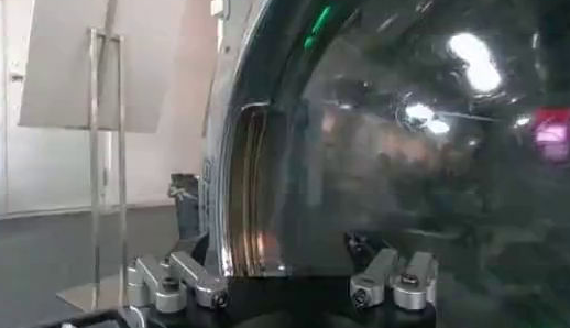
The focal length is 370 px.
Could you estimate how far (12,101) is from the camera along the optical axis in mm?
2619

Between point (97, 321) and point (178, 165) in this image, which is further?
point (178, 165)

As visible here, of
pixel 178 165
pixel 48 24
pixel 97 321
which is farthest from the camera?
pixel 178 165

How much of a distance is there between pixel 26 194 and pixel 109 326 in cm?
262.7

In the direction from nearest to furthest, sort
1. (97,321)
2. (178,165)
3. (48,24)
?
1. (97,321)
2. (48,24)
3. (178,165)

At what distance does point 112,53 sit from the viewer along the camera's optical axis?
133.0 cm

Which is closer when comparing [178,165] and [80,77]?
[80,77]

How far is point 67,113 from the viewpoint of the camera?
1247 mm

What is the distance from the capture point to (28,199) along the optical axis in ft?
9.049

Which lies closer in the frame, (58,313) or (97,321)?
(97,321)

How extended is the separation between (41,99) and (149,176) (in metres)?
2.110

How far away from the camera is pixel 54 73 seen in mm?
1188

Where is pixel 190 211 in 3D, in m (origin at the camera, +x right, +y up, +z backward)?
(-0.400, -0.202, -1.525)

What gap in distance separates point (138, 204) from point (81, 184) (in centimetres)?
49.4

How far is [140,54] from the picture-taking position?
141.7 cm

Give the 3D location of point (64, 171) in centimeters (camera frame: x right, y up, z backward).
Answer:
(-184.0, -6.0, -291.3)

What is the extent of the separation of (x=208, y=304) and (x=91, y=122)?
1358 millimetres

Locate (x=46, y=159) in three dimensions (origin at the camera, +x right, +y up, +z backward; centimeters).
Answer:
(-193.4, 3.9, -282.3)

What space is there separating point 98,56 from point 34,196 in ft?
6.883

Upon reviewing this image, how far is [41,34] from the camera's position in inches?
44.58

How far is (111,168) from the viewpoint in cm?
291.3

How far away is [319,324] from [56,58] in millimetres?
1379

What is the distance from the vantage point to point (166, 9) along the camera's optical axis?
4.813 feet
